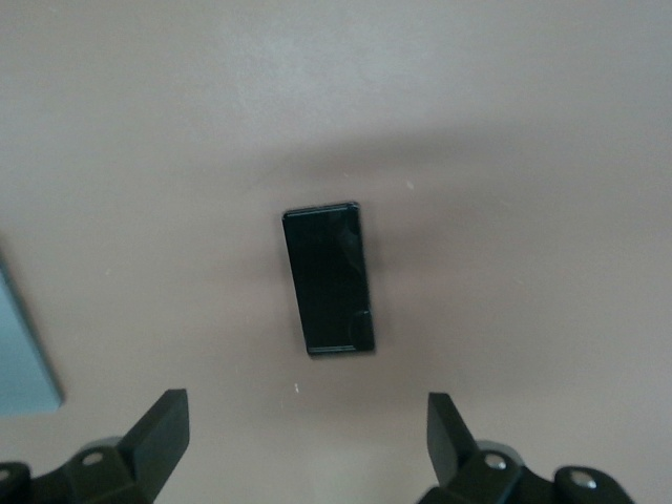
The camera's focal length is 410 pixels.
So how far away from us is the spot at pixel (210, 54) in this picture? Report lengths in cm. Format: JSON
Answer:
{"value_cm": 33.7}
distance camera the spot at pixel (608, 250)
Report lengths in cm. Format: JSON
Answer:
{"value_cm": 38.5}
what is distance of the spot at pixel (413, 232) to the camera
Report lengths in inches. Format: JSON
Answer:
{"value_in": 15.2}
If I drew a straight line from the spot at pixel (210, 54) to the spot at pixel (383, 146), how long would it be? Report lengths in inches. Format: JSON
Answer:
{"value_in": 6.5}
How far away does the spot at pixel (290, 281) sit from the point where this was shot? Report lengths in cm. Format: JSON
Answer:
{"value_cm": 40.7}
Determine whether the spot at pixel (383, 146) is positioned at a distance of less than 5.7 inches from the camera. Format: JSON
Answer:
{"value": false}
